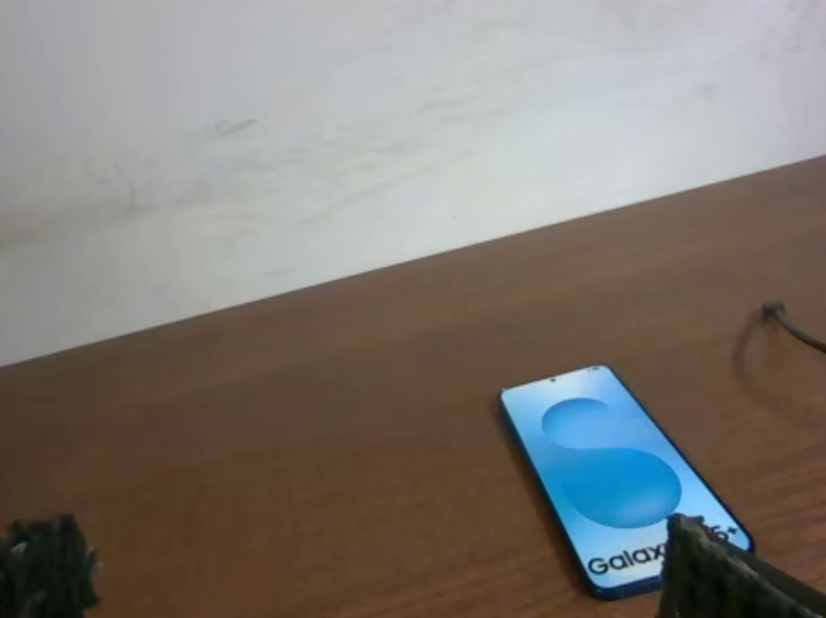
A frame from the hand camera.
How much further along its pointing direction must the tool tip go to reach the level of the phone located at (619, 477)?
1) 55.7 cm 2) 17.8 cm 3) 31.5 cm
2
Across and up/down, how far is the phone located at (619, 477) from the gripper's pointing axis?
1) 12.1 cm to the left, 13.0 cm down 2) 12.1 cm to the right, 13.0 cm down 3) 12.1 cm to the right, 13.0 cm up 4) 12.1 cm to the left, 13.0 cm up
2
